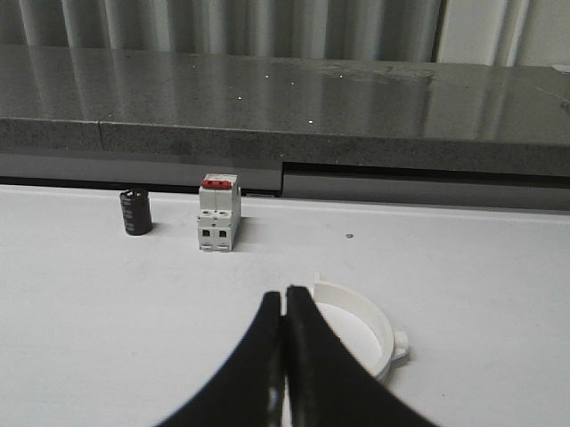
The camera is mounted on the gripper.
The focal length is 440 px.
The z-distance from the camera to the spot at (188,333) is 14.4 in.
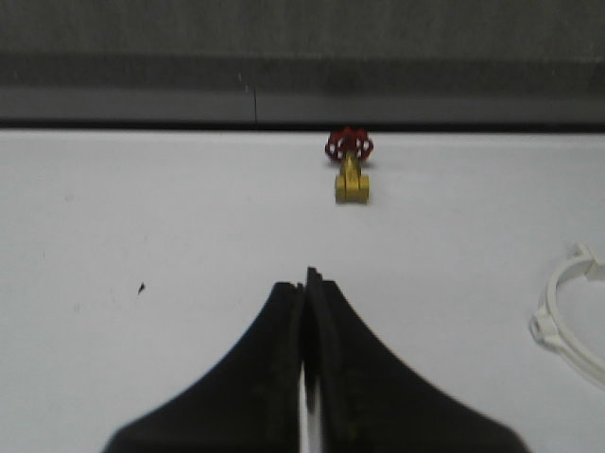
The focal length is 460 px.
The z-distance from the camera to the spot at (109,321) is 14.6 in.
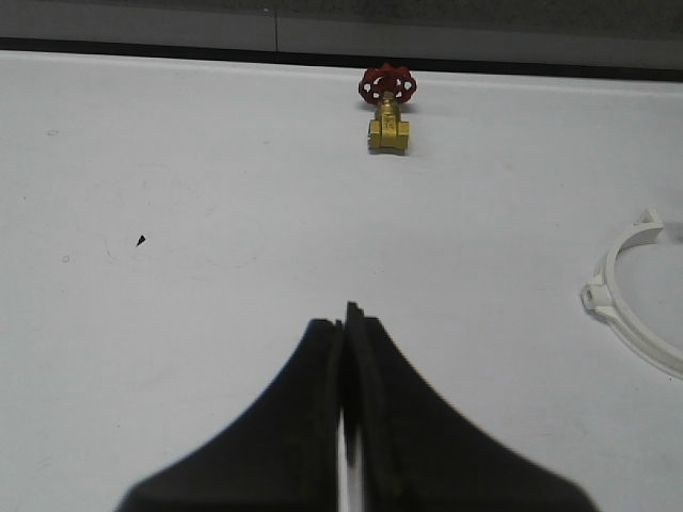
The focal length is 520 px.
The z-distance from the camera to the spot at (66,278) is 14.3 in.
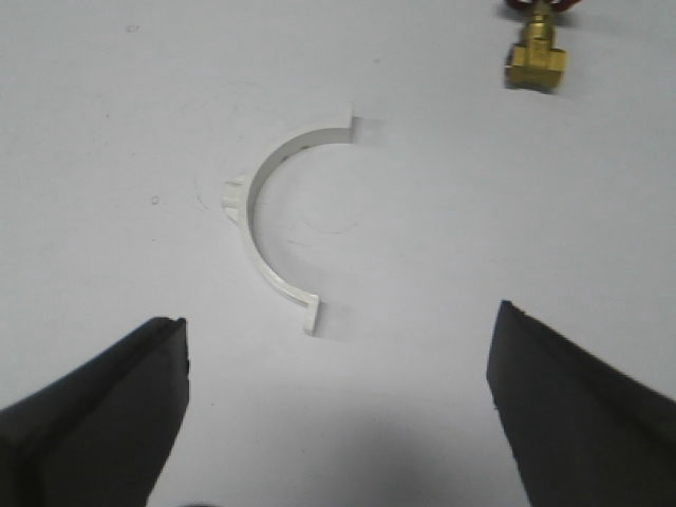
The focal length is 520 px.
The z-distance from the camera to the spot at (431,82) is 14.3 in.
